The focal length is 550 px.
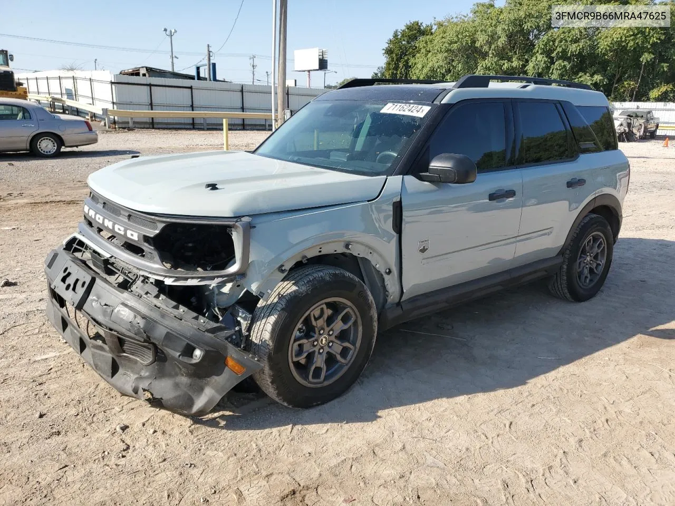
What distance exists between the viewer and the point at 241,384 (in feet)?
11.1

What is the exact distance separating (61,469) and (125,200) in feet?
4.80

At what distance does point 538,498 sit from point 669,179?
14.6 metres

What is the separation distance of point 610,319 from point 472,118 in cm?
242

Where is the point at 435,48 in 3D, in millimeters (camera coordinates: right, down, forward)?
(7792, -16190, 43250)

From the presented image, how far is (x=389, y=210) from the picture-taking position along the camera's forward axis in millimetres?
3488

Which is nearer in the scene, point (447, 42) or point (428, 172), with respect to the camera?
point (428, 172)

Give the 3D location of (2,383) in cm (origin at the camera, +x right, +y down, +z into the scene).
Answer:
(-215, 84, 351)

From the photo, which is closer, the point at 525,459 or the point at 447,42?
the point at 525,459

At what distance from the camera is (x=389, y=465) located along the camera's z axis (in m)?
2.91

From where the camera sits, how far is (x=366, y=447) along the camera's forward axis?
120 inches

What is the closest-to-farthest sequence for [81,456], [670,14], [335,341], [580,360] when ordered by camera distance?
[81,456] → [335,341] → [580,360] → [670,14]

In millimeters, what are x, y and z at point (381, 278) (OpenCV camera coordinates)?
(290, 170, 3635)

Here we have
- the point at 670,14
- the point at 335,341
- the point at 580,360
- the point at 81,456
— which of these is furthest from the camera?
the point at 670,14

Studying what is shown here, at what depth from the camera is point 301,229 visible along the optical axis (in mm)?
3100

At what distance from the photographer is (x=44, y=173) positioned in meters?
12.4

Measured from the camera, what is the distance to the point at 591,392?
3734mm

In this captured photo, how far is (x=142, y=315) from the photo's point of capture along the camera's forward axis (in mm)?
2863

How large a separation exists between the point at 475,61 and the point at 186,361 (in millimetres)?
42934

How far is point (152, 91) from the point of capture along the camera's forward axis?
32688 millimetres

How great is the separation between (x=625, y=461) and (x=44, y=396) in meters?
3.44

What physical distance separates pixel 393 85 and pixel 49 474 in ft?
11.8
